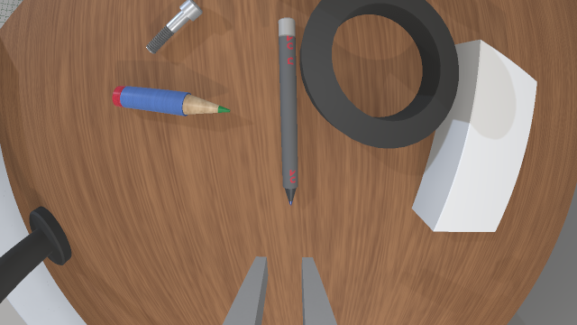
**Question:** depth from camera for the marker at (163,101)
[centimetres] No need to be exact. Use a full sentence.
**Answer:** The marker at (163,101) appears at a camera distance of 13 centimetres.

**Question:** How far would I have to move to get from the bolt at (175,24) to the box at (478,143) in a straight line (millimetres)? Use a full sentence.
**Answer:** The box at (478,143) lies at a distance from the bolt at (175,24) of about 222 millimetres.

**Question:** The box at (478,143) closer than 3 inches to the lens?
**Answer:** nope

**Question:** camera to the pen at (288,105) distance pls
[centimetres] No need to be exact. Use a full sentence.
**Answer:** Relative to the camera, the pen at (288,105) sits at a depth of 14 centimetres.

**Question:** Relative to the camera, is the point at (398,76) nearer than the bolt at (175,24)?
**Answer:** nope

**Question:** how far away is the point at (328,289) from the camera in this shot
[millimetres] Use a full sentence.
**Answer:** From where the picture was taken, the point at (328,289) is about 202 millimetres away.

